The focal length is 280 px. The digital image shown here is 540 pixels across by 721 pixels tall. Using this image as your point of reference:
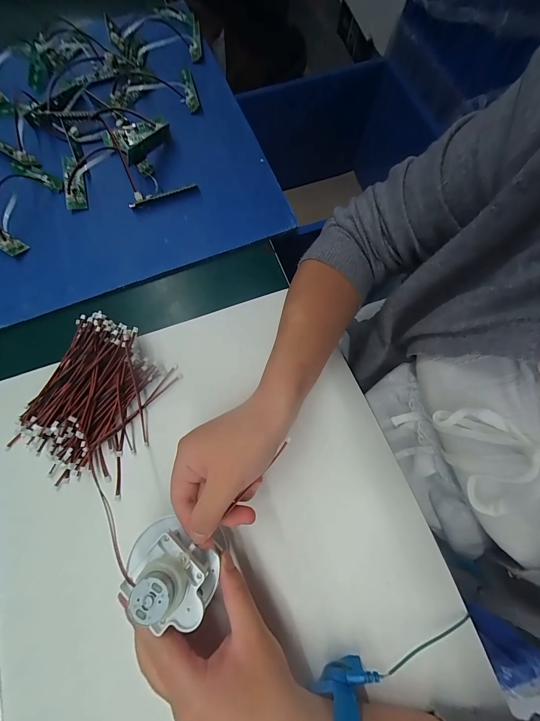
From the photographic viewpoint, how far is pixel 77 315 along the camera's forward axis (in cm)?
30.9

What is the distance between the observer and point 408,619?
236 mm

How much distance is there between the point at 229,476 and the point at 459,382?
0.185m

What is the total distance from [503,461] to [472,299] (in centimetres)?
11.2

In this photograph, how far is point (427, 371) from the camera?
24.3cm

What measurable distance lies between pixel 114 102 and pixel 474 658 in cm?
72.4

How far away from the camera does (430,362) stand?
239 mm

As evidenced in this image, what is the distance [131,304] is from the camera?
0.316m

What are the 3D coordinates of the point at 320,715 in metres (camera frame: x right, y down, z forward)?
(0.034, 0.238, 0.189)

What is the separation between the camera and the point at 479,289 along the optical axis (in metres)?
0.184

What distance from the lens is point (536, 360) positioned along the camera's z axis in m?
0.158

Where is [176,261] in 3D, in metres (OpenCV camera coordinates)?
(-0.109, -0.115, 0.327)

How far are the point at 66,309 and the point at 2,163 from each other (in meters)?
0.223

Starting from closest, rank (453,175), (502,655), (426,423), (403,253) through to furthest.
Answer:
1. (453,175)
2. (403,253)
3. (426,423)
4. (502,655)

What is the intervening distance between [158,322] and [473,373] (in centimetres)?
29.6

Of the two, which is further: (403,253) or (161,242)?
(161,242)

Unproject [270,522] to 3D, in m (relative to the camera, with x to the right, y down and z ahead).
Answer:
(0.000, 0.154, 0.268)

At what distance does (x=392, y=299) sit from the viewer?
271 millimetres

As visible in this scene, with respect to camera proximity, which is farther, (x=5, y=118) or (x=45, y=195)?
(x=5, y=118)

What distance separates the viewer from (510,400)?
18.4 centimetres

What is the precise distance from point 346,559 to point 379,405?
168 millimetres

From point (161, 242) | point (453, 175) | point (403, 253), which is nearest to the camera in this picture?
point (453, 175)

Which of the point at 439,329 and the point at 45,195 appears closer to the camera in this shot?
the point at 439,329
